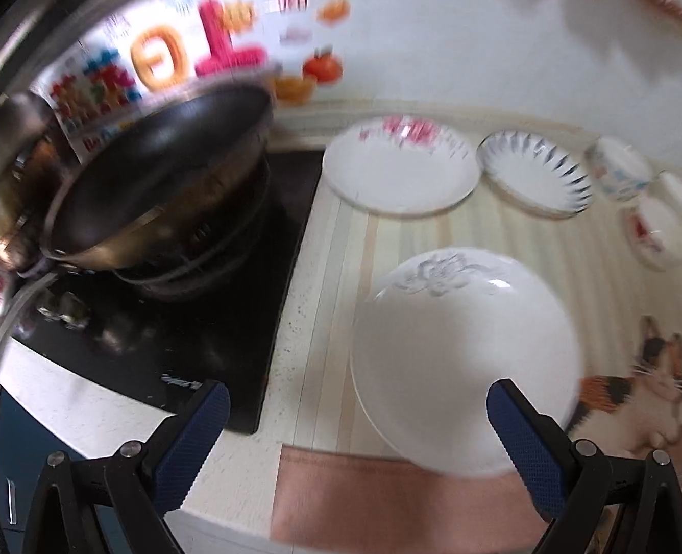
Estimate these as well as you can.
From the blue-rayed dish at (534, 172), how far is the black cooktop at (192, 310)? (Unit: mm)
473 millimeters
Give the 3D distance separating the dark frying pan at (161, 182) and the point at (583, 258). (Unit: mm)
529 millimeters
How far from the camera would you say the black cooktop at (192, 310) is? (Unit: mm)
304 millimeters
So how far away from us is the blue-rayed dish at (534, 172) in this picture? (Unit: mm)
366 millimeters
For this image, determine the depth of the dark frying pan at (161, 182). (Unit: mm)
346 millimeters
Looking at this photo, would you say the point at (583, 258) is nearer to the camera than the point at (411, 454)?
no
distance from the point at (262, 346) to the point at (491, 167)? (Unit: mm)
362 millimeters
